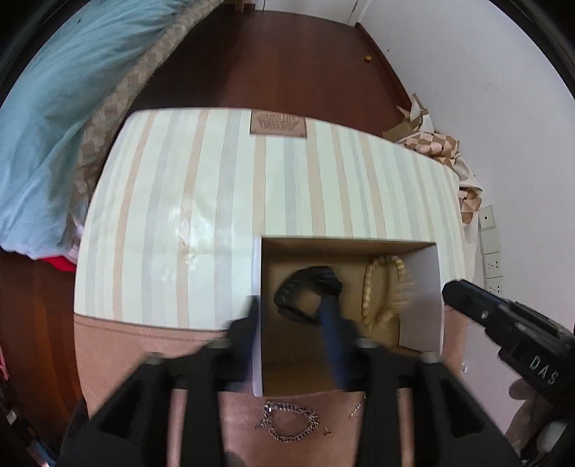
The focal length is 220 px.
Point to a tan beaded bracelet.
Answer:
(381, 291)

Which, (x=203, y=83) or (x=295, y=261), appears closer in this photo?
(x=295, y=261)

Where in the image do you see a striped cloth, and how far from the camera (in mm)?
[201,201], 222 mm

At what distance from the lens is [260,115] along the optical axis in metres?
0.259

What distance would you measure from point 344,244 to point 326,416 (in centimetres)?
20.0

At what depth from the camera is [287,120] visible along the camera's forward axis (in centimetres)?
26.5

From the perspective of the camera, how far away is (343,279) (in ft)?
0.759

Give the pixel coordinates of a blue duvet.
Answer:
(53, 108)

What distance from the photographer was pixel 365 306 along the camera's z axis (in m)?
0.229

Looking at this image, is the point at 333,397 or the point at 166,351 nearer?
the point at 166,351

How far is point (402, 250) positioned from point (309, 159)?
0.153 metres

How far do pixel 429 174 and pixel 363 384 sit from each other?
1.160 feet

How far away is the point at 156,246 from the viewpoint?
203mm

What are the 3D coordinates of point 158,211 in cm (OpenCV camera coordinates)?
(-14.4, -3.5, 21.0)

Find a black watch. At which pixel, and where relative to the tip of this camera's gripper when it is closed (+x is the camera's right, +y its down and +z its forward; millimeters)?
(309, 291), offset (21, 13, 89)

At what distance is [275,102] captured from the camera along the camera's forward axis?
0.821 m

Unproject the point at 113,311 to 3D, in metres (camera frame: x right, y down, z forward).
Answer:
(-0.193, 0.074, 0.177)

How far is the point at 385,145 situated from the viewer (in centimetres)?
29.1

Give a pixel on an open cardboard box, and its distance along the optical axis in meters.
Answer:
[421, 287], 0.205 meters

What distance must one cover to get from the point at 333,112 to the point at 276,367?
1.019 meters

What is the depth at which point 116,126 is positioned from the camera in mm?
275

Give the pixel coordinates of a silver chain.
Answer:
[287,425]
